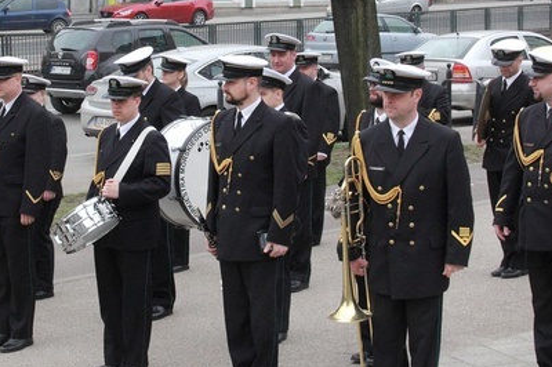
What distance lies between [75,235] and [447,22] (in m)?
32.0

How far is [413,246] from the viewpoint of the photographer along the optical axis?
22.4 feet

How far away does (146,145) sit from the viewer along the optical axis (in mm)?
8143

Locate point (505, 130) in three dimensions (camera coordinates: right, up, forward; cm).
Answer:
(198, 46, 1126)

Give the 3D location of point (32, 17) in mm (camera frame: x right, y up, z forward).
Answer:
(-8114, 5537, 42361)

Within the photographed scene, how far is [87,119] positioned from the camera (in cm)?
1931

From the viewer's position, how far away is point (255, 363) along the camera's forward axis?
7566mm

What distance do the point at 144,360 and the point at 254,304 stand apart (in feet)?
3.64

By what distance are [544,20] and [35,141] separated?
3430 centimetres

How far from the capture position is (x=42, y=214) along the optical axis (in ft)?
31.8

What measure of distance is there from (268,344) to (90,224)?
136 centimetres

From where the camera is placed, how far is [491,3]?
62.9 metres

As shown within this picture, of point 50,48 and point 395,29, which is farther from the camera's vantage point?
point 395,29

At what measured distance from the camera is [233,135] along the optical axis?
301 inches

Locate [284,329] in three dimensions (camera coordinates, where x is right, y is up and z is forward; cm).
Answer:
(6, -100, 894)

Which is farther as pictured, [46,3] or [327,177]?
[46,3]

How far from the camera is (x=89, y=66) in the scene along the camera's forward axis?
23630 millimetres

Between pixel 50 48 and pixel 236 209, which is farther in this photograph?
pixel 50 48

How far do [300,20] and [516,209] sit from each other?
27.0m

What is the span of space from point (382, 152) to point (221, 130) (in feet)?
4.06

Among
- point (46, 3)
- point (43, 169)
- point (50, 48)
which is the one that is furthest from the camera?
point (46, 3)

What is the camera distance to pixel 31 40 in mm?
30611

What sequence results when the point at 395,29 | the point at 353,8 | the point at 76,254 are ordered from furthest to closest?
the point at 395,29 > the point at 353,8 > the point at 76,254
